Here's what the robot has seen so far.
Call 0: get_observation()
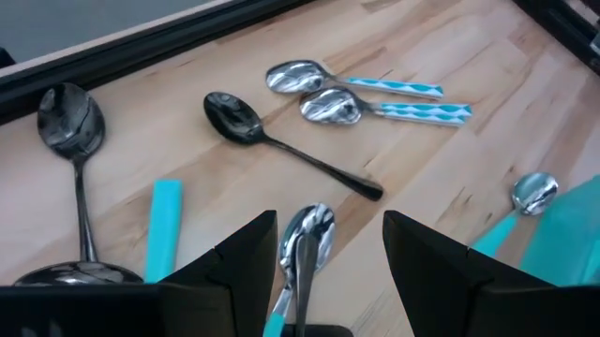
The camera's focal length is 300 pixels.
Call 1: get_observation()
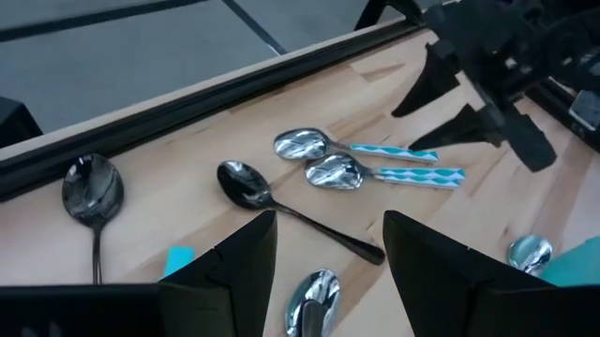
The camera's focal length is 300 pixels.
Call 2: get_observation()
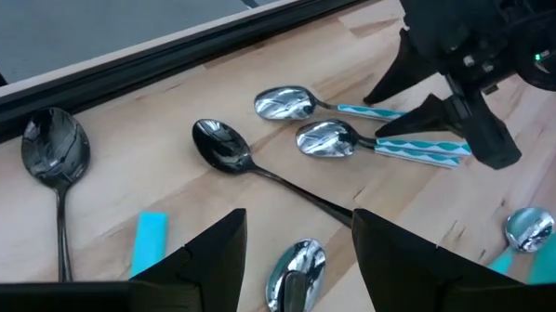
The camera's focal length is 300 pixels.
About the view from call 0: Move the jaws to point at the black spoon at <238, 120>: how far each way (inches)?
Roughly 2.5 inches left and 0.4 inches up.
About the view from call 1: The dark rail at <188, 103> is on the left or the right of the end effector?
Easy: left.
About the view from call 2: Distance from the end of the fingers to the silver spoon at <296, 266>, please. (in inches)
Around 4.3 inches, I'd say.
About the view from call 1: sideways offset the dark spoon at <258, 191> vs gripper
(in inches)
1.9 inches left to line up with the dark spoon at <258, 191>.
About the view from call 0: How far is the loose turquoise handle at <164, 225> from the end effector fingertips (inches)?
About 5.5 inches from the loose turquoise handle at <164, 225>.
